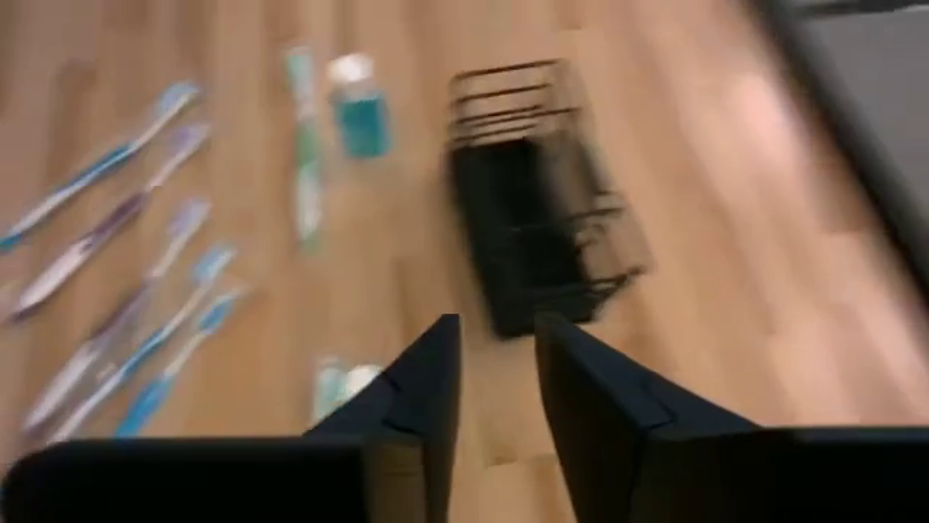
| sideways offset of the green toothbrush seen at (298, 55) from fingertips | 6.2 inches left |
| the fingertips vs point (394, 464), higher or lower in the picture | higher |
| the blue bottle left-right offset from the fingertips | 3.2 inches left |
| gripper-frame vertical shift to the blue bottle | 1.6 inches up |
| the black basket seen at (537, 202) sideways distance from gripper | 1.9 inches right |
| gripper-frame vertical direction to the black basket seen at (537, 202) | down |
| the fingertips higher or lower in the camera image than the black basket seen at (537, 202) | lower |
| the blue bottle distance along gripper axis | 9.6 inches |
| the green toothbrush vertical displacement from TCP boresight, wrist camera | 3.0 inches up |
